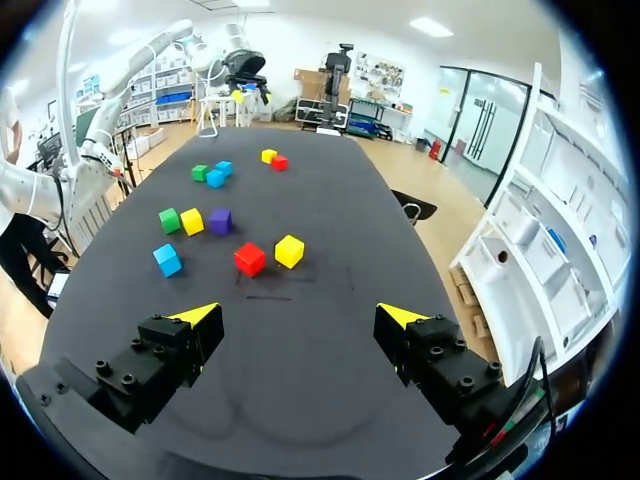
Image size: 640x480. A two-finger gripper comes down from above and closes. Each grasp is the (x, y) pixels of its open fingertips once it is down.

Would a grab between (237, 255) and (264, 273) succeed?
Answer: Yes

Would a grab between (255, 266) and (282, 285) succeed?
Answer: No

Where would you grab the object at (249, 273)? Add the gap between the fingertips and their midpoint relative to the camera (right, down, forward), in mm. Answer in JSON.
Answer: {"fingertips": [[230, 263], [271, 262]], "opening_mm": 59, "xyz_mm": [-79, 43, 292]}

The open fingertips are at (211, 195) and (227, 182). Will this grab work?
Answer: No

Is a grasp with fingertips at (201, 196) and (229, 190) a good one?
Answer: No

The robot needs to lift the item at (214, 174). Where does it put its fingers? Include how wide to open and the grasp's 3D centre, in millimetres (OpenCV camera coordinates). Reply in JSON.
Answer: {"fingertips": [[203, 183], [228, 179]], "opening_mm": 62, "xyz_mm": [-207, -117, 443]}

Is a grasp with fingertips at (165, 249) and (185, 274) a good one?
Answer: Yes

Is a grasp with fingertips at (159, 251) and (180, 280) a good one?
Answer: Yes

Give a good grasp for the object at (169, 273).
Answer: [[148, 261], [194, 266]]

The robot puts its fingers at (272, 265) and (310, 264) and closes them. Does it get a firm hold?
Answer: No

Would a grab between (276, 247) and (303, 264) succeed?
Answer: Yes

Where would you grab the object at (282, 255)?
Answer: [[271, 258], [307, 255]]

